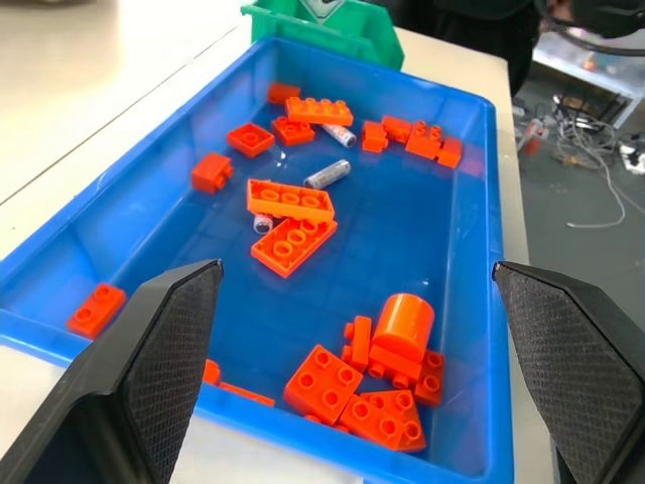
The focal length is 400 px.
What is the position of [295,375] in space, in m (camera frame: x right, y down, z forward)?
(-0.013, 0.066, 0.200)

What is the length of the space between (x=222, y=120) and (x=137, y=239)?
12.5 centimetres

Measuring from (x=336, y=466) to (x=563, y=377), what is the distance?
10.3cm

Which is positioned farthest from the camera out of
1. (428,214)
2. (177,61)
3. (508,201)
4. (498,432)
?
(177,61)

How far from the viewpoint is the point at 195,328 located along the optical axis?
8.1 cm

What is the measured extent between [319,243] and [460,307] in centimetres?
9.9

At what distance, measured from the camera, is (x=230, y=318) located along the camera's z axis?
235 mm

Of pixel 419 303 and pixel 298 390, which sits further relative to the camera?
pixel 419 303

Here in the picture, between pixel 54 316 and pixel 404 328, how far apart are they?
0.178 metres

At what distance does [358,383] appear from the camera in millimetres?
204

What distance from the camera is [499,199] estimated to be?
27.2 cm

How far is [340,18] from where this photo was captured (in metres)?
0.468

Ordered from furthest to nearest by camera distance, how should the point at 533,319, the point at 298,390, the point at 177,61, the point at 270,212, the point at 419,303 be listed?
1. the point at 177,61
2. the point at 270,212
3. the point at 419,303
4. the point at 298,390
5. the point at 533,319

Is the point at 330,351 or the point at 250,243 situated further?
the point at 250,243

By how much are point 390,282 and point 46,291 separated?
0.646 ft

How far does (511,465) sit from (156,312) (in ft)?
0.489

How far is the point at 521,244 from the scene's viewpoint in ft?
1.081

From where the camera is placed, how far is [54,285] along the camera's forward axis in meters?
0.193

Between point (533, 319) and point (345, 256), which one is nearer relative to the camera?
point (533, 319)

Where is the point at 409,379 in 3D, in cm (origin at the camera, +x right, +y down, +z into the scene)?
(4.8, 7.3, 21.6)

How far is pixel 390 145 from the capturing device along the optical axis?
38.3 cm

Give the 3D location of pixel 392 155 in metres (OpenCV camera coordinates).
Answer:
(0.067, -0.084, 0.374)

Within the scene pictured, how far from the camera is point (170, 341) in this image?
7.0 cm
